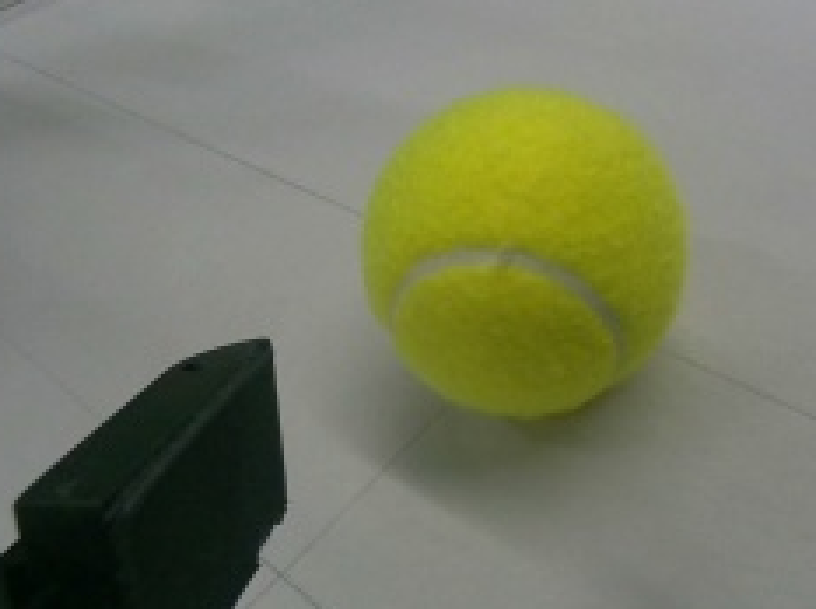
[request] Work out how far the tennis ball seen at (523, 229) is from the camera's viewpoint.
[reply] 130 millimetres
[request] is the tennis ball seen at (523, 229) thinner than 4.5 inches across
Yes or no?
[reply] yes
